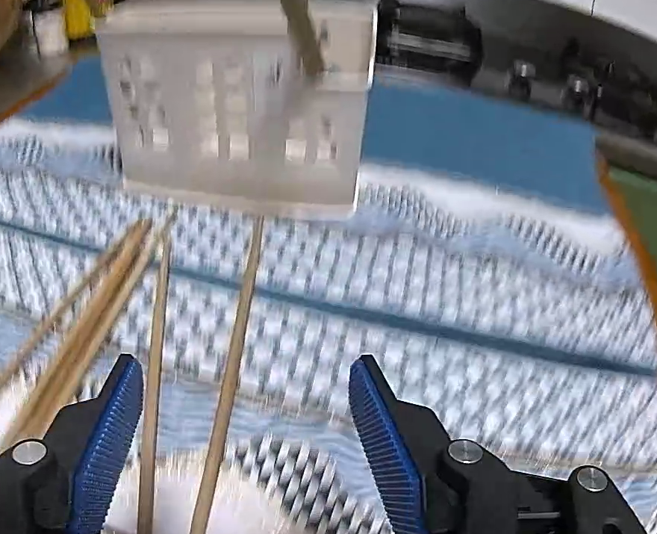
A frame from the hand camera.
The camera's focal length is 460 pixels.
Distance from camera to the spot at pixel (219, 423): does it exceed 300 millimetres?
nope
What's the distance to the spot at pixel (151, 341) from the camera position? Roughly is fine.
The camera is 25 centimetres from the spot at pixel (151, 341).
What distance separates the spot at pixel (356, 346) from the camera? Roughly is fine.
Maybe 27 centimetres.
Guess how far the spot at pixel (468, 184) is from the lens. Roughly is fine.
It's 40 centimetres away.
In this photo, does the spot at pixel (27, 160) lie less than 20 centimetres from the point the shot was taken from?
nope
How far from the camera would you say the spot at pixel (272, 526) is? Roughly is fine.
About 19 centimetres.
